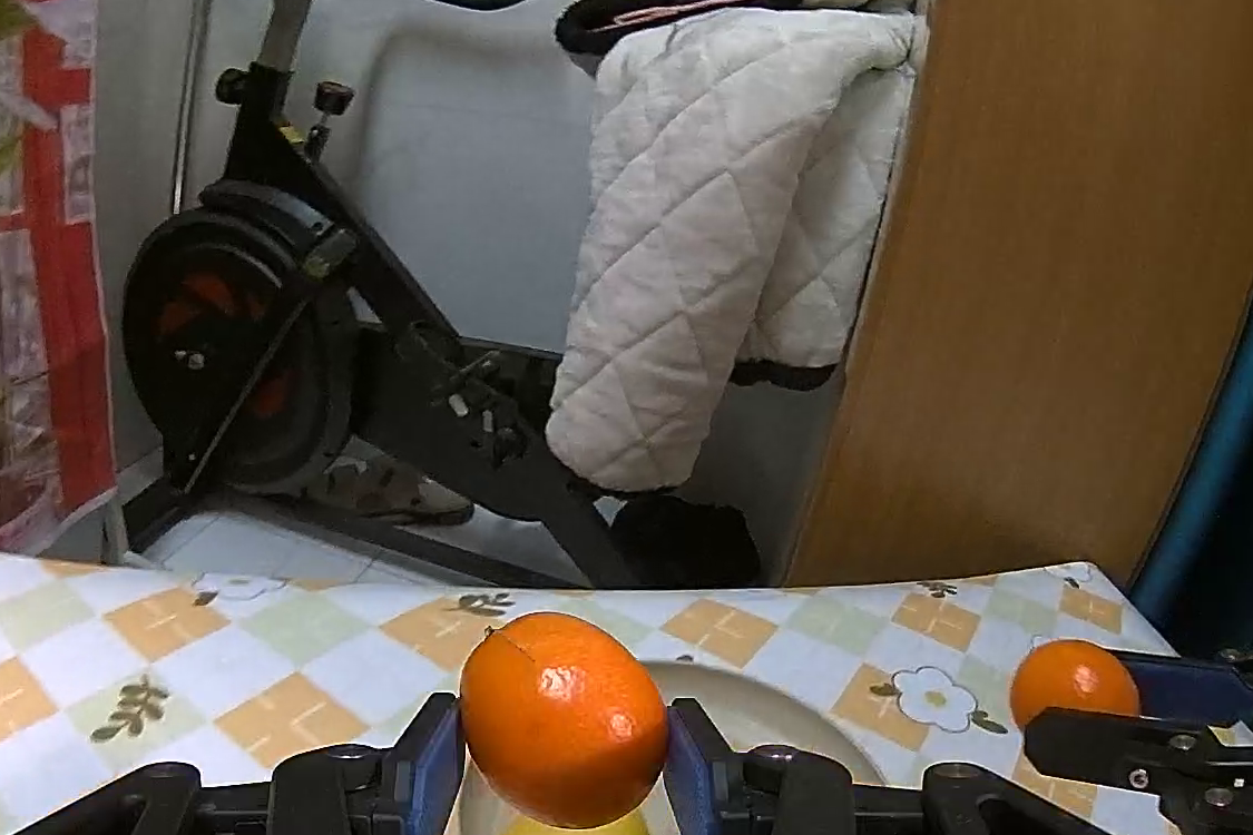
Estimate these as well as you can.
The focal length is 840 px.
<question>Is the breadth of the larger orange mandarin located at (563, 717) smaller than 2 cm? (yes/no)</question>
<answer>No</answer>
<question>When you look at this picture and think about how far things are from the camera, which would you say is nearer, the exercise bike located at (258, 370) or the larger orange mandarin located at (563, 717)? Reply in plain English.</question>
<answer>The larger orange mandarin is closer to the camera.</answer>
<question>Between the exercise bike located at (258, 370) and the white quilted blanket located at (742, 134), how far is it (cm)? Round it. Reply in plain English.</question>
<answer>Somewhere around 78 cm.</answer>
